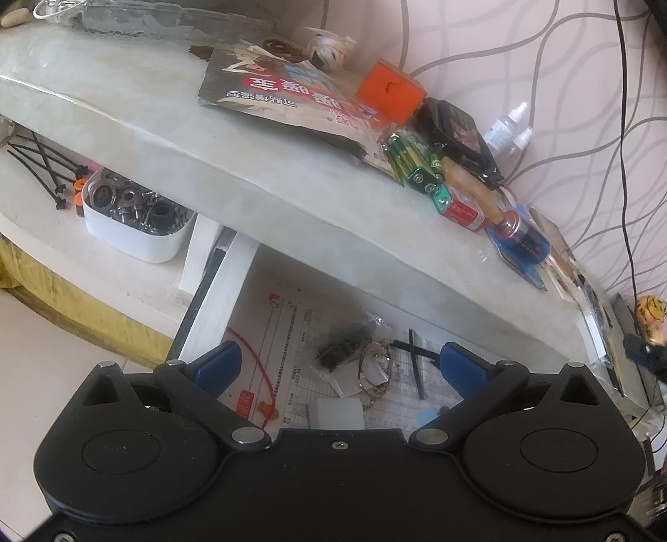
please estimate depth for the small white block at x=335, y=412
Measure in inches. 8.8 inches
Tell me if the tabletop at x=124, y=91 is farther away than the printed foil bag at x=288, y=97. nope
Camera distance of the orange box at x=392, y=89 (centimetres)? 31.9 centimetres
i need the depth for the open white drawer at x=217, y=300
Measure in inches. 6.3 inches
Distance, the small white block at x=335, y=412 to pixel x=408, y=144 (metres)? 0.224 metres
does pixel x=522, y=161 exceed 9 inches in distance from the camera yep
